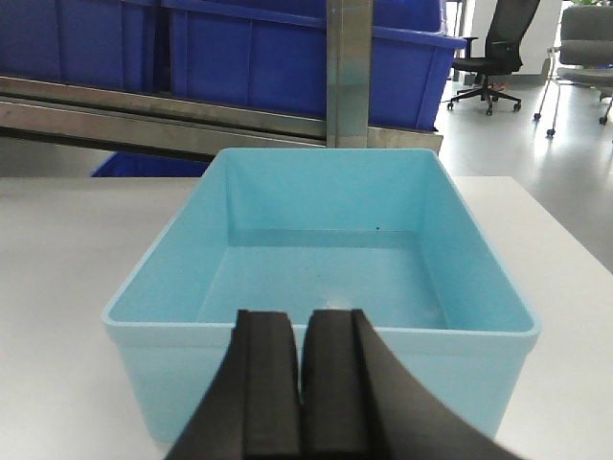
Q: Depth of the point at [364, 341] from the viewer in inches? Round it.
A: about 4in
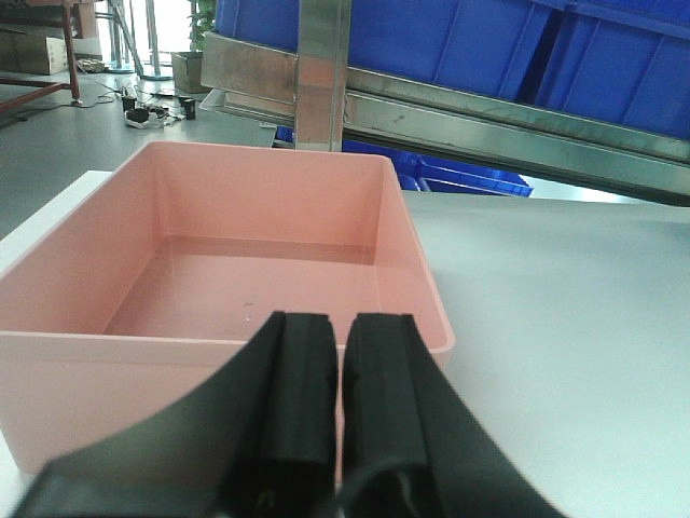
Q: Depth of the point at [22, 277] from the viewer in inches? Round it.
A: about 12in
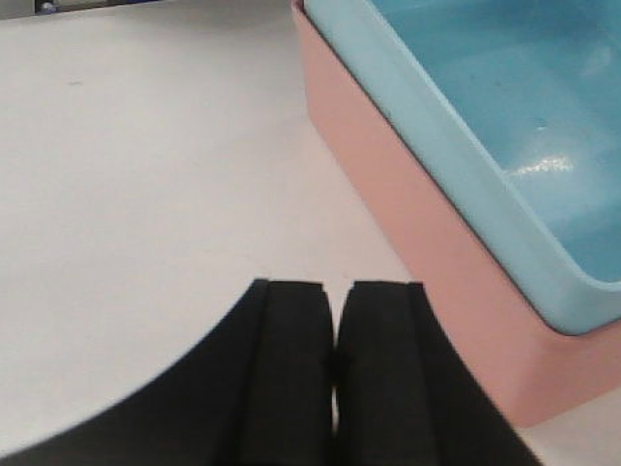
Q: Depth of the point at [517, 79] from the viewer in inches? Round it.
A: about 18in
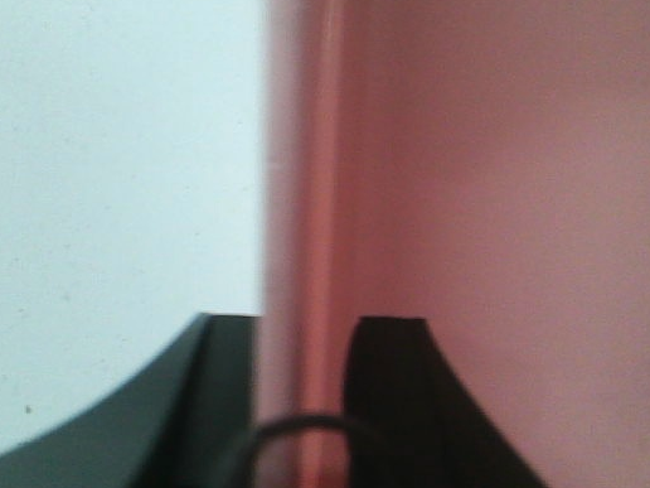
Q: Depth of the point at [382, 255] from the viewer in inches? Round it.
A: about 7in
